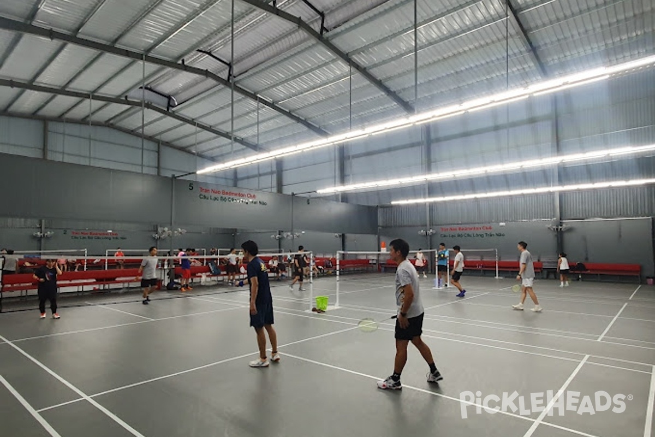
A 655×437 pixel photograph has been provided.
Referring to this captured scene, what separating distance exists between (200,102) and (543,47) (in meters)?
20.3

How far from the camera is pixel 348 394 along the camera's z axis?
15.5 feet

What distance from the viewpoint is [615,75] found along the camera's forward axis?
7.91 meters

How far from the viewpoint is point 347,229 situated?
28.0 meters

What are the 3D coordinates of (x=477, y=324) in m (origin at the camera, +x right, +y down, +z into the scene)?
(3.60, 2.55, 8.93)

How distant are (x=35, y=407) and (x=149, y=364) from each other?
1.70 metres

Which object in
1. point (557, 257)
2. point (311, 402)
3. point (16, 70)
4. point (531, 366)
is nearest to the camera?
point (311, 402)

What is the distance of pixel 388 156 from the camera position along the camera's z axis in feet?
91.7

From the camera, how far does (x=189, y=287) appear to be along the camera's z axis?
57.4ft

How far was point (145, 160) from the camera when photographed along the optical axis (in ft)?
106

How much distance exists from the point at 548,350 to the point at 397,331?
3.65m

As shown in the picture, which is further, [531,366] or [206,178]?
[206,178]

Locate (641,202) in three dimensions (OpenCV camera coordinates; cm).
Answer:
(1673, -86, 1981)

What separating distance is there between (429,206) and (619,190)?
36.7 feet

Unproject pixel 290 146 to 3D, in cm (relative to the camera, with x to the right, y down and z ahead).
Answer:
(-146, -284, 1470)

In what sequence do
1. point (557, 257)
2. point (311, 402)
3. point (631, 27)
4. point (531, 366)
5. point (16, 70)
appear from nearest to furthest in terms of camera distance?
1. point (311, 402)
2. point (531, 366)
3. point (631, 27)
4. point (16, 70)
5. point (557, 257)

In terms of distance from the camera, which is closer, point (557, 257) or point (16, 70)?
point (16, 70)

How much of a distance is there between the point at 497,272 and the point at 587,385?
19.3 m

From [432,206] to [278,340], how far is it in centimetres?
2231

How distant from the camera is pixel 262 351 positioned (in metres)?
5.75

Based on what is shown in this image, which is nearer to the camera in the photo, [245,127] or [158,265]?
[158,265]

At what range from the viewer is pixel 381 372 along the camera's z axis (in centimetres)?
554

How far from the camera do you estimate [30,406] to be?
4379mm
